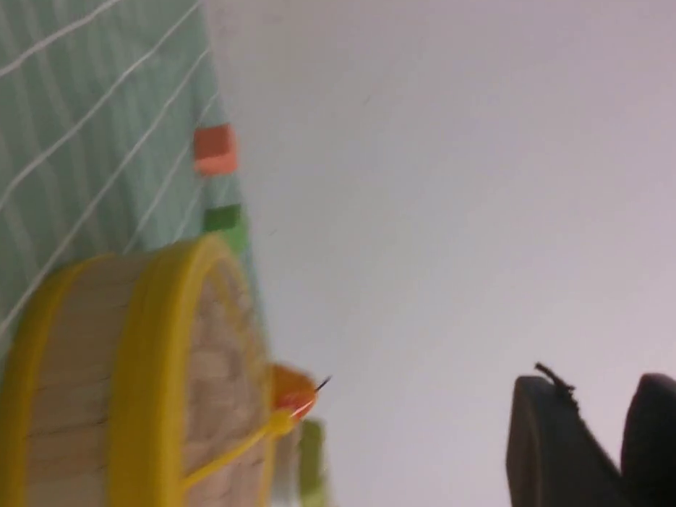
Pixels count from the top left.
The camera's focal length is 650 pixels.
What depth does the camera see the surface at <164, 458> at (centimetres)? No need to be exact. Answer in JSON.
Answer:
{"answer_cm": 28}
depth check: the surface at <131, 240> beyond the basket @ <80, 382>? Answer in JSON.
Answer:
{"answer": true}
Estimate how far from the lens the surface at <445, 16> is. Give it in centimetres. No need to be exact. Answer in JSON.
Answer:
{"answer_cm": 74}
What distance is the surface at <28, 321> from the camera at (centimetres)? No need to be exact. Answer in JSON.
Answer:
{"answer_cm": 31}
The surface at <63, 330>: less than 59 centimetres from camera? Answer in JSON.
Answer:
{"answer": true}
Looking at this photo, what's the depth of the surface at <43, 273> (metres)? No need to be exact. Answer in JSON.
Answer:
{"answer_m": 0.34}
